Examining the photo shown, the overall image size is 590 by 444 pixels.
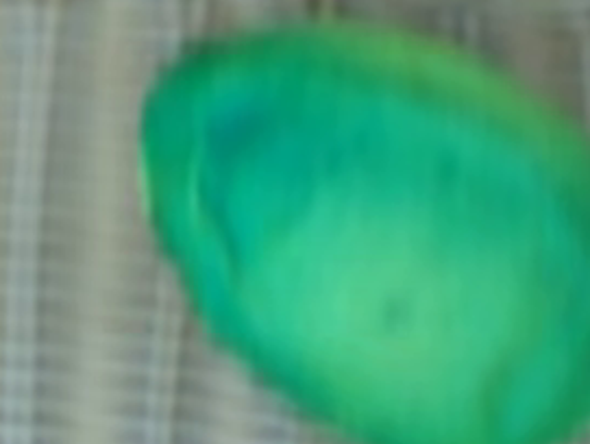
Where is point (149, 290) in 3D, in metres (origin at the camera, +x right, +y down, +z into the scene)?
(-0.027, 0.013, 0.241)

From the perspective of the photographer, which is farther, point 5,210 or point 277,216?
point 5,210

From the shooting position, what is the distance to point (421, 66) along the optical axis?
0.19 m

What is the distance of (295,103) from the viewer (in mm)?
184

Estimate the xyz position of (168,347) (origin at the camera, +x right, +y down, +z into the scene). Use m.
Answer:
(-0.023, 0.023, 0.241)

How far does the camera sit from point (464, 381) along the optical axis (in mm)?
179

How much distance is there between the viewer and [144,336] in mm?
241

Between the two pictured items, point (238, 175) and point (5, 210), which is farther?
point (5, 210)

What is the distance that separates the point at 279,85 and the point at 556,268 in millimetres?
46

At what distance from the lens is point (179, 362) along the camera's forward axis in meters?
0.24

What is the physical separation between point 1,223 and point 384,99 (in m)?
0.09

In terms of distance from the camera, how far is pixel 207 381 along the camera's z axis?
0.24 m

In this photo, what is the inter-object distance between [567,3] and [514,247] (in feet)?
0.26

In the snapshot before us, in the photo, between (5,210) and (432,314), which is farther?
(5,210)

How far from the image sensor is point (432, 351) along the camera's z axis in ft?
0.58

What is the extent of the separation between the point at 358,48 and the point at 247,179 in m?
0.03

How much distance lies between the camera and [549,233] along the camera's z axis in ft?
0.58

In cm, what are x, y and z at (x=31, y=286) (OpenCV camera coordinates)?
(-4.9, 1.2, 24.2)

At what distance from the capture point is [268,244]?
0.18m

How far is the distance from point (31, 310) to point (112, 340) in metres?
0.02

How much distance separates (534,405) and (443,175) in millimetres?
35
